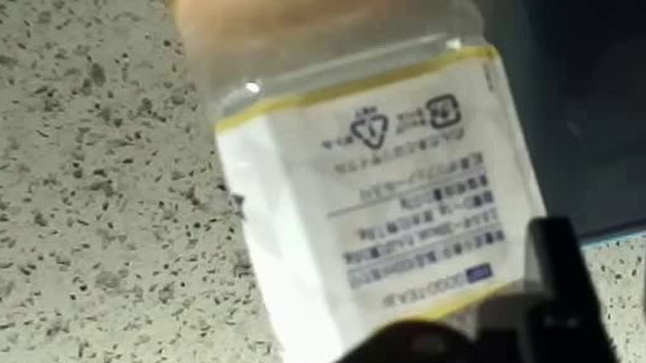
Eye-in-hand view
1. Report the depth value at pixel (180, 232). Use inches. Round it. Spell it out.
fifteen inches
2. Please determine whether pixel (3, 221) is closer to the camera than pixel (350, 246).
no
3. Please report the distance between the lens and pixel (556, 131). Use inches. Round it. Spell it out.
ten inches
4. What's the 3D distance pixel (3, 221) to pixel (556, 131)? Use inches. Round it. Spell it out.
eight inches
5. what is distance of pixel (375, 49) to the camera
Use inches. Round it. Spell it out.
six inches
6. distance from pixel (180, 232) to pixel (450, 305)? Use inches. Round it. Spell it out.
nine inches
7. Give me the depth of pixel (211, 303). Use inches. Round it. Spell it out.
fourteen inches
